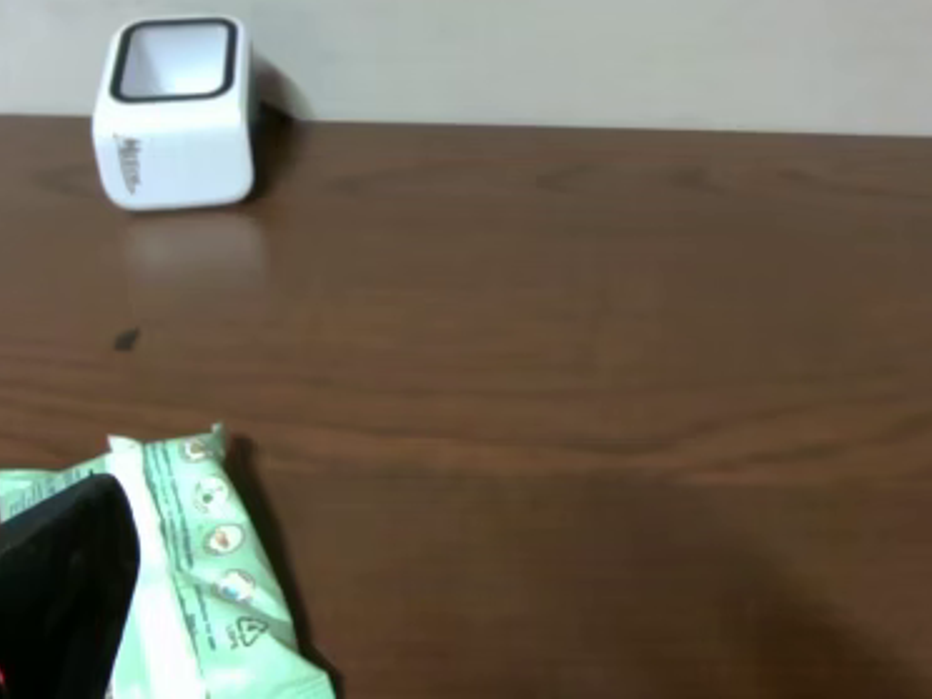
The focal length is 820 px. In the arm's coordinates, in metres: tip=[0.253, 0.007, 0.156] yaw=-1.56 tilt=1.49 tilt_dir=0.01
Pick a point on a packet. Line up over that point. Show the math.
Packet: at (211, 637)
Going straight down, the gripper lands: below the picture
Offset right in the picture ≈ -0.092 m
Offset up in the picture ≈ 0.081 m
Picture right, in the arm's axes = (cos(yaw), sin(yaw)) = (cos(-1.56), sin(-1.56)) = (0.011, -1.000)
Picture up, in the arm's axes = (-sin(yaw), cos(yaw)) = (1.000, 0.011)
Move = offset right × picture right + offset up × picture up = -0.092 × (0.011, -1.000) + 0.081 × (1.000, 0.011) = (0.080, 0.093) m
Target = tip + move = (0.253, 0.007) + (0.080, 0.093) = (0.333, 0.100) m
Length of the move = √(0.080² + 0.093²) = 0.123 m
Lined up before the move (within 0.02 m)? 0.123 ≥ 0.02, so no
